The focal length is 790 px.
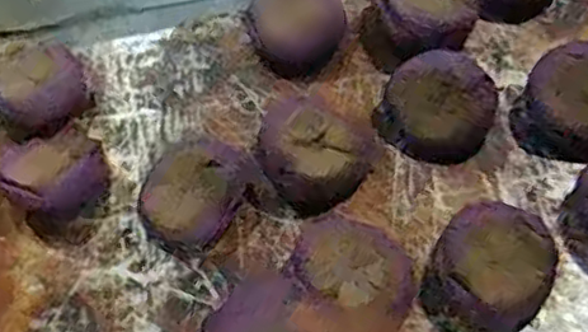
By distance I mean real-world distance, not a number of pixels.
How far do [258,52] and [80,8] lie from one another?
17.2 cm

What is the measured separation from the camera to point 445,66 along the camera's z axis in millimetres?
611

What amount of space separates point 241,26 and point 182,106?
0.302 ft

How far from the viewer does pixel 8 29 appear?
0.713m

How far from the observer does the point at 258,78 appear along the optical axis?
67.3 centimetres

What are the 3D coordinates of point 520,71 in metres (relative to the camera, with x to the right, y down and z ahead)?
(0.186, -0.077, 0.657)

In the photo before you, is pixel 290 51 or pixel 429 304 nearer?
pixel 429 304

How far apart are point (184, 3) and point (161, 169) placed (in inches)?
7.52

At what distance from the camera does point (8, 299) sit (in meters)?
0.592

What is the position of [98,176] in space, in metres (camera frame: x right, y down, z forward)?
(-0.155, 0.008, 0.615)

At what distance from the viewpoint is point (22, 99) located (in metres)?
0.646

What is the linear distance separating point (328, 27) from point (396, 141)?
4.36 inches

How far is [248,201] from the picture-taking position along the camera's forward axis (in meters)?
0.598

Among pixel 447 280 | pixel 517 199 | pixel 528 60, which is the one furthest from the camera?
pixel 528 60

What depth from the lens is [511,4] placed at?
26.64 inches

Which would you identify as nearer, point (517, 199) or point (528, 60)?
point (517, 199)

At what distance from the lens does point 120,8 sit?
2.347 feet

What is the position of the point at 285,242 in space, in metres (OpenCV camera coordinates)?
(-0.007, 0.058, 0.600)

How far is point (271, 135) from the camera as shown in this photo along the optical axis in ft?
1.946

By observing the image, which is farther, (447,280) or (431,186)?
(431,186)

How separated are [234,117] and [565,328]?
30.3 cm

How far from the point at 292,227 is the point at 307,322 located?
0.264 m

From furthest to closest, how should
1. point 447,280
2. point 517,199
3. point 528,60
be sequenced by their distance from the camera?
1. point 528,60
2. point 517,199
3. point 447,280
